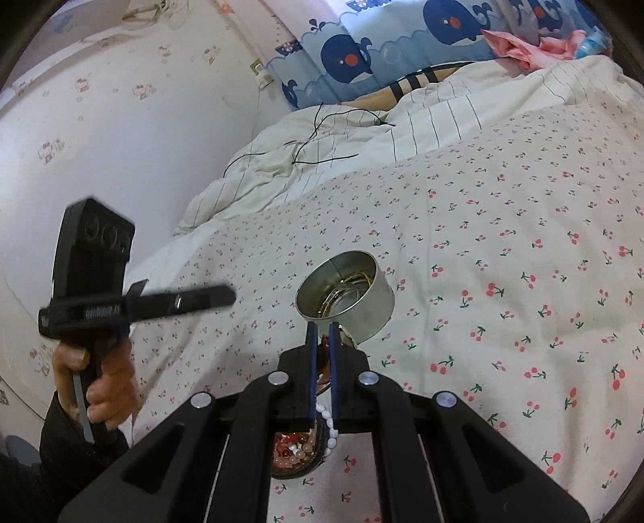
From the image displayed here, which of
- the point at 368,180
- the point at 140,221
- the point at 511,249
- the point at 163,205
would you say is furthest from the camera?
the point at 163,205

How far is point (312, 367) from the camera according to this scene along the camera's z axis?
8.4cm

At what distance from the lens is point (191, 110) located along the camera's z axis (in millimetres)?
877

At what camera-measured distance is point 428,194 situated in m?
0.330

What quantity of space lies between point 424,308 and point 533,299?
10.7cm

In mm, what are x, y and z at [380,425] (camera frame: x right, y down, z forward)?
(15, 41, 55)

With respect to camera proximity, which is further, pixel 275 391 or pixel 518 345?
pixel 518 345

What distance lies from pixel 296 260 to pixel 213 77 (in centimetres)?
125.4

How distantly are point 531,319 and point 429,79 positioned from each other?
3.031ft

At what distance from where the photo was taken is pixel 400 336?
209 mm

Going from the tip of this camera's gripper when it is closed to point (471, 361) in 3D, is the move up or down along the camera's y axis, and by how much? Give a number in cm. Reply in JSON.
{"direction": "down", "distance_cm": 2.9}

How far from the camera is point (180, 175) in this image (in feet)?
2.722

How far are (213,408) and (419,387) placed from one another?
0.155 metres

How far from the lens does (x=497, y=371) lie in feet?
0.425

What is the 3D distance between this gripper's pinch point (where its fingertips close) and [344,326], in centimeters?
10.5

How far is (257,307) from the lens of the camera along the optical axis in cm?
38.1

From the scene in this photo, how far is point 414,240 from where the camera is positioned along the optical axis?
0.951 feet

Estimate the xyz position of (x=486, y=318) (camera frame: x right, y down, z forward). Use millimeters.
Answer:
(133, 40, 167)

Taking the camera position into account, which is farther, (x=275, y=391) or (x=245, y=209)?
(x=245, y=209)

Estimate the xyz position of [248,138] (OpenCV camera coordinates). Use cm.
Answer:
(-36.9, -64.6, 105.6)

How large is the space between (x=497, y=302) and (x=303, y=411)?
0.609ft

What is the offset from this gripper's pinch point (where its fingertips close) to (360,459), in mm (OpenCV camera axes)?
(28, 110, 19)

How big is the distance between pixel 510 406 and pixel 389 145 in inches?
22.94

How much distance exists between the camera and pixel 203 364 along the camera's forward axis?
0.362 metres

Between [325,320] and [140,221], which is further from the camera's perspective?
[140,221]

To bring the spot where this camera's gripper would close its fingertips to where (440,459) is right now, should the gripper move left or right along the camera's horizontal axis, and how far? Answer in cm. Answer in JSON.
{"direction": "right", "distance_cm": 3.2}

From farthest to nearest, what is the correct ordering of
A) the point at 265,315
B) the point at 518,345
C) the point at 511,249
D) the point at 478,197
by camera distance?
1. the point at 265,315
2. the point at 478,197
3. the point at 511,249
4. the point at 518,345
